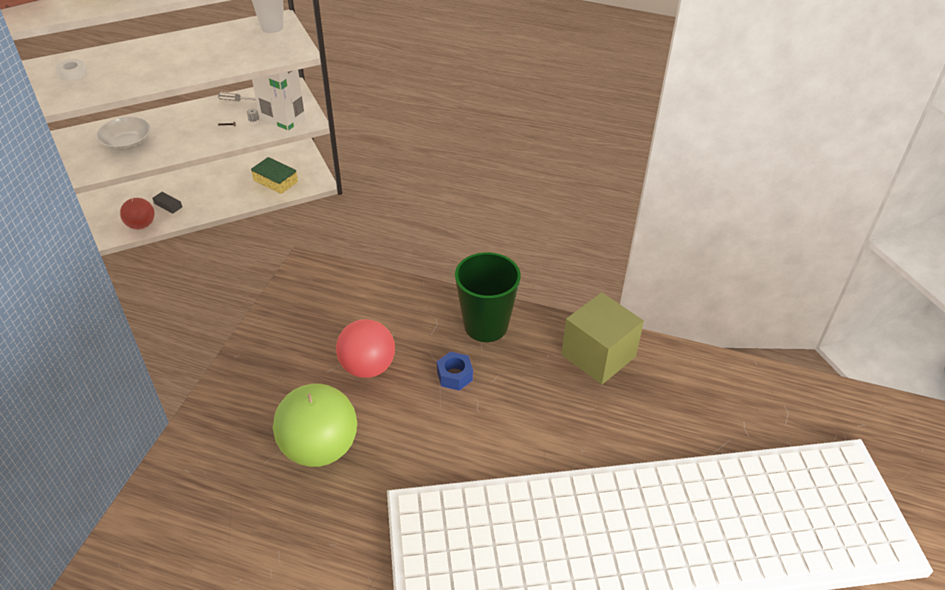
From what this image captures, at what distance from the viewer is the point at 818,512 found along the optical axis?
719 millimetres

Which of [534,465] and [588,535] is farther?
[534,465]

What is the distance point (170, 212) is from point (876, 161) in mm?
1600

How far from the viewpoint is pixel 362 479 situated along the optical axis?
75.7cm

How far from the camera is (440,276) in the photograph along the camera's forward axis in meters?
2.008

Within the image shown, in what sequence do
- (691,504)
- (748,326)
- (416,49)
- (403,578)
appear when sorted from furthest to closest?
(416,49)
(748,326)
(691,504)
(403,578)

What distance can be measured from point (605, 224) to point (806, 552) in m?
1.504

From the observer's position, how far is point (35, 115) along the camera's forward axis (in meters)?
0.961

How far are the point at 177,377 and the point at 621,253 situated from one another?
1060mm

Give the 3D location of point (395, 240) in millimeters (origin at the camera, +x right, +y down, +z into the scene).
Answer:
(-190, -134, 2096)

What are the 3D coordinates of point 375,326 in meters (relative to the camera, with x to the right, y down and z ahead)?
(-0.093, 0.030, 0.814)

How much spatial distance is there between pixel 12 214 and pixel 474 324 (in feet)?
1.797

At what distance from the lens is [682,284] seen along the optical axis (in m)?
1.721

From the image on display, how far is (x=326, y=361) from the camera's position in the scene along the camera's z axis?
2.797ft

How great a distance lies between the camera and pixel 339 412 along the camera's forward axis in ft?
2.410

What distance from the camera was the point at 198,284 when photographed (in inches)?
78.00

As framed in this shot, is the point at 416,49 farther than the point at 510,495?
Yes
